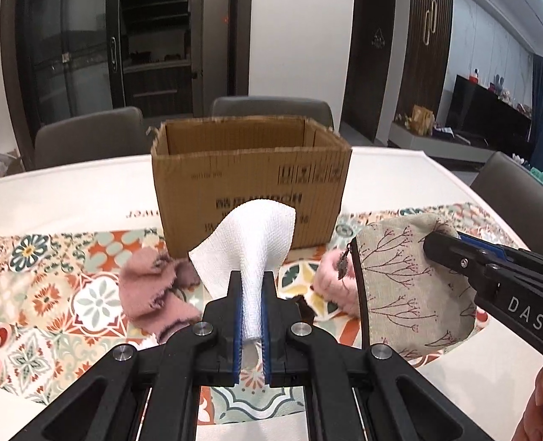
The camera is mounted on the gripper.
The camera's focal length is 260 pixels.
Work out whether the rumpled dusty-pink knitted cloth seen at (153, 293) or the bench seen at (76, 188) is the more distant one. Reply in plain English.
The bench lies farther out.
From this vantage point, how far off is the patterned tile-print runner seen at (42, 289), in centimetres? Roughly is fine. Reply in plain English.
25 centimeters or so.
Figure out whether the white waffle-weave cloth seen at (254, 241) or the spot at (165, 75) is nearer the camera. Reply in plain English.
Going with the white waffle-weave cloth seen at (254, 241).
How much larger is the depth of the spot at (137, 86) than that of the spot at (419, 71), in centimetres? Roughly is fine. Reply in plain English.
Just about 57 centimeters.
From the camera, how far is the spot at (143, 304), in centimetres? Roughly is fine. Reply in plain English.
It's roughly 24 centimeters from the lens.
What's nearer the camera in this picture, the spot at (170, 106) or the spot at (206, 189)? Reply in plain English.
The spot at (206, 189) is the nearer one.
